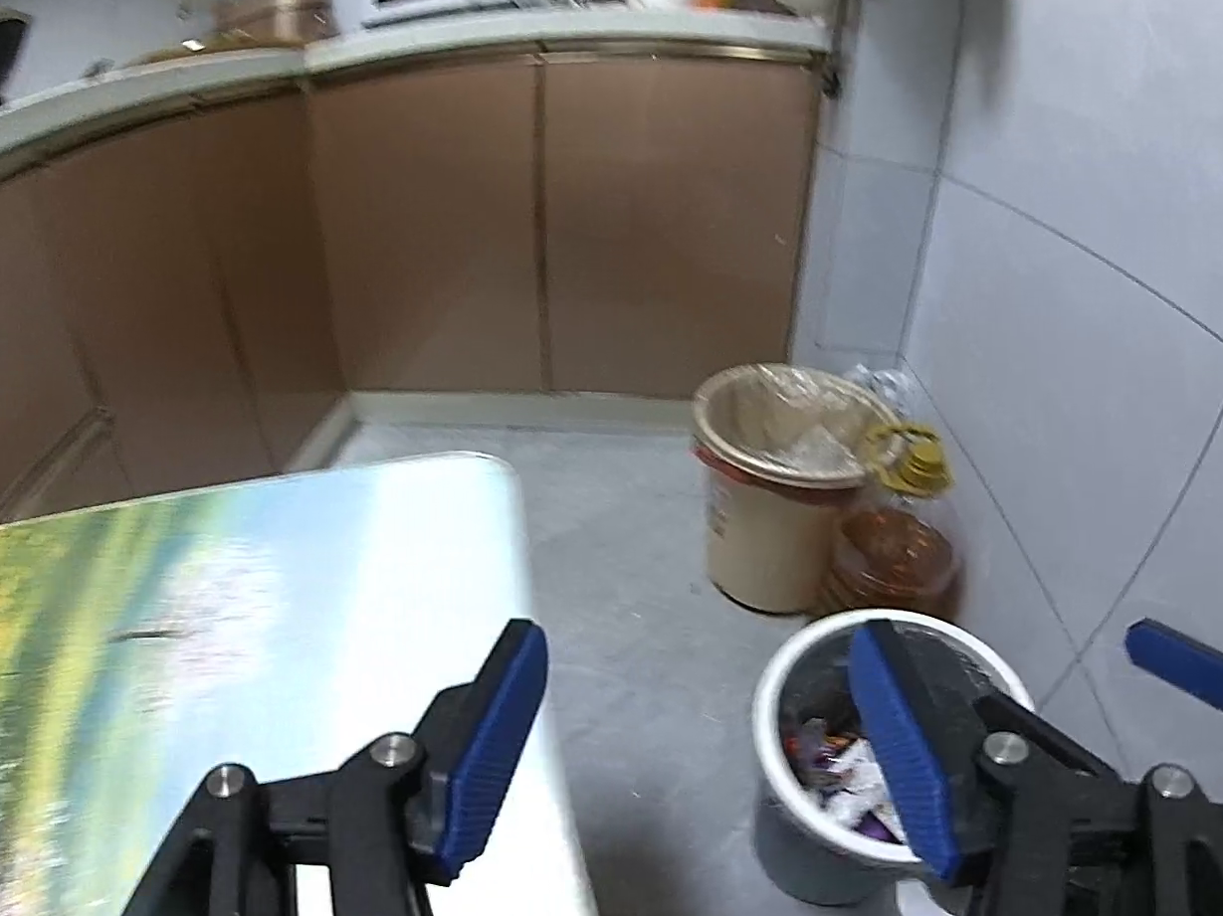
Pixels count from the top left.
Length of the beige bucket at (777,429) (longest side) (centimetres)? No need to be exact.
35 centimetres
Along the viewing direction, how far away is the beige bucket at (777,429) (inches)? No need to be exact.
35 inches
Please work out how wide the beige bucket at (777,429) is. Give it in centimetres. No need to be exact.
19 centimetres
